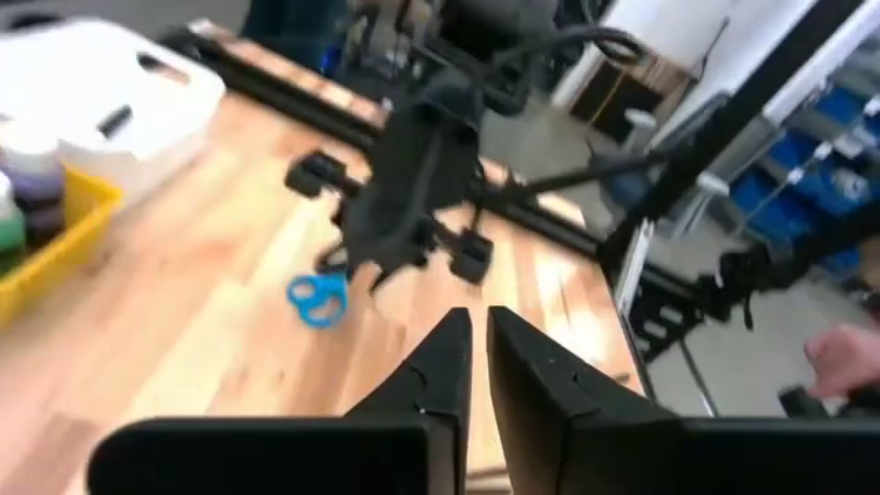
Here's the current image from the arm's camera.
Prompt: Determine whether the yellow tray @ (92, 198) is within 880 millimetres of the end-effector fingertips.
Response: Yes

